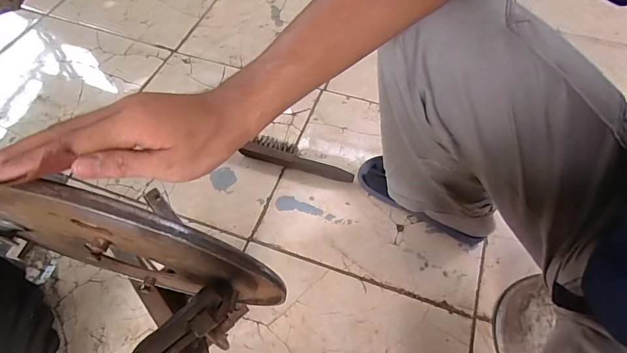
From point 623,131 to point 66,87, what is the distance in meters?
1.035

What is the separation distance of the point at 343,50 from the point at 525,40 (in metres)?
0.159

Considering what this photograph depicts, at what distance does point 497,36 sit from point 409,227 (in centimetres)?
44.0

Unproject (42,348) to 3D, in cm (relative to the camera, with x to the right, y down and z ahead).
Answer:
(-30.7, 19.5, 42.2)

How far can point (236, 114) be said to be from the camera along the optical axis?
0.917ft

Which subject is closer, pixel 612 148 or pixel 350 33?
pixel 350 33

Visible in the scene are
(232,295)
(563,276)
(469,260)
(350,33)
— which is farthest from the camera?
(469,260)

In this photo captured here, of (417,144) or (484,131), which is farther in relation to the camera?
(417,144)

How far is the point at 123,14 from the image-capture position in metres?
1.021

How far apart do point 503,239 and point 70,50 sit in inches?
41.88

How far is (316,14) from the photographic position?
286 mm

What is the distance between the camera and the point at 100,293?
634 mm

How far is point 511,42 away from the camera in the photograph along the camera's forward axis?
312 mm

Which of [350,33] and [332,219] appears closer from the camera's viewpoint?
[350,33]

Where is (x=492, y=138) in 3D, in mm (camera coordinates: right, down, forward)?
(178, -38, 369)

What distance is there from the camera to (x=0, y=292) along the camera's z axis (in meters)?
0.339

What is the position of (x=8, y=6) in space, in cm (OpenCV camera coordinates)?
(-85.1, -47.2, 103.7)

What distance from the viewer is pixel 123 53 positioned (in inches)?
37.22

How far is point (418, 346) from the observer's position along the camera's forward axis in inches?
23.10

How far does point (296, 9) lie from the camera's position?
106.4 centimetres

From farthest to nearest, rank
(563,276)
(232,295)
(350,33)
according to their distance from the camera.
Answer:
(563,276)
(232,295)
(350,33)

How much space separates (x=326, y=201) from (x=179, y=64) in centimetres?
53.6

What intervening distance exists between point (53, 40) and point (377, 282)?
971 millimetres
